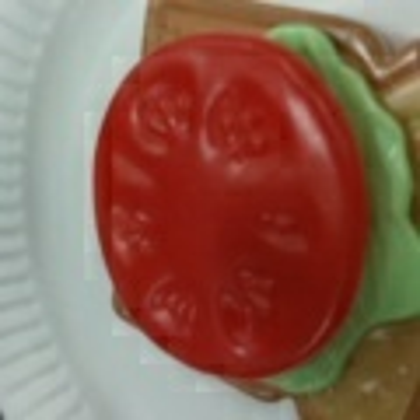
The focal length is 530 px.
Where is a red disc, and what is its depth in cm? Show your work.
Pixel: (232, 211)
Opposite edges: (231, 36), (231, 376)
Size in the image = 376 - 36 = 340 px
True size ≈ 6.5 cm
Distance from the camera = focal length * true size / size in the image = 530 * 6.5 / 340 = 10.1 cm
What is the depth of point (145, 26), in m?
0.117
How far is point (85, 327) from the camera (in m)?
0.167
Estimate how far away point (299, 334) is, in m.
0.097
